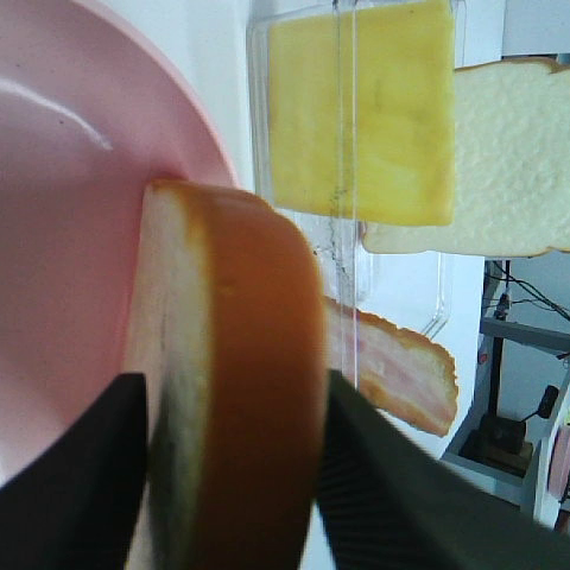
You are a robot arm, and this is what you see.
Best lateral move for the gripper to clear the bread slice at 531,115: left.
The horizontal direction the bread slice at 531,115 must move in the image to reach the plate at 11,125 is left.
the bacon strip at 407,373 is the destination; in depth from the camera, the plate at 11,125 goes farther
